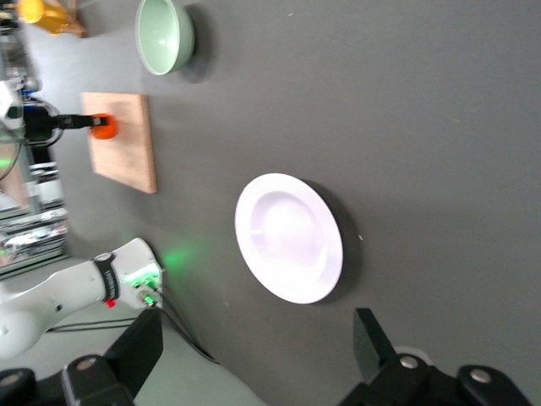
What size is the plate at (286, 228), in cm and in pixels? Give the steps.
Actual size ≈ 21.5 cm
Edge pixels: (256, 178), (321, 298)
Size in pixels = √((321 − 256)² + (298 − 178)²) = 136 px
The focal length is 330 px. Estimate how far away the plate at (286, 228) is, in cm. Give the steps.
Depth = focal length × actual size ÷ size in pixels = 330 × 21.5 ÷ 136 = 52.2 cm
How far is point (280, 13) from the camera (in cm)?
46.8
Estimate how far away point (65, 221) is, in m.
1.381
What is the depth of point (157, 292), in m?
0.911
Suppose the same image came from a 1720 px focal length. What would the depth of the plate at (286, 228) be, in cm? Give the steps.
Depth = focal length × actual size ÷ size in pixels = 1720 × 21.5 ÷ 136 = 271.9 cm
